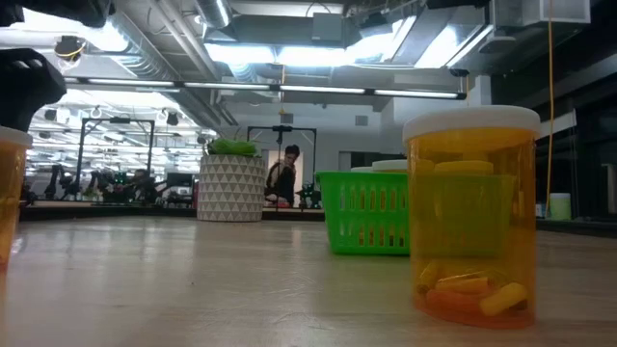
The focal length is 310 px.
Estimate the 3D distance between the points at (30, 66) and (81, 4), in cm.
8.2
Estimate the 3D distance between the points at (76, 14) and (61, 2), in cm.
1.0
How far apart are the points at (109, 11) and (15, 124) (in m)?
0.09
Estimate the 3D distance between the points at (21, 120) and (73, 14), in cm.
7.3
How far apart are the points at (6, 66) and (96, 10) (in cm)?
7.9
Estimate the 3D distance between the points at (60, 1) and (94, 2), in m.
0.02
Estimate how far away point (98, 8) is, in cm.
17.9
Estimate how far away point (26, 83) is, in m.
0.20
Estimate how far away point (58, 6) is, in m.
0.18
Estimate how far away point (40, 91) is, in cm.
20.5
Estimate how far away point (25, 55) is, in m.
0.21
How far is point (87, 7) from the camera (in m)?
0.18
